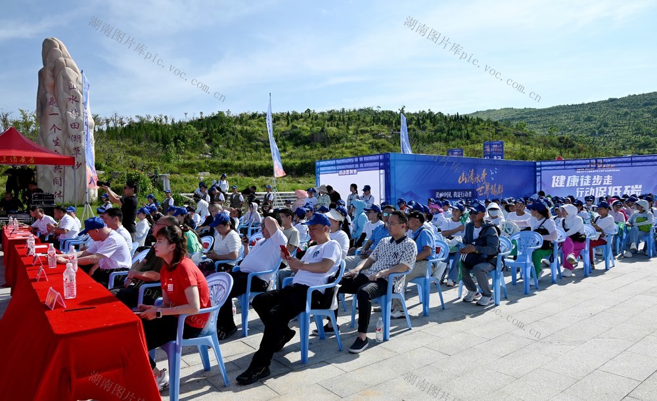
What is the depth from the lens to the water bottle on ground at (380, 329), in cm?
439.5
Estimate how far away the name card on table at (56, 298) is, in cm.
285.0
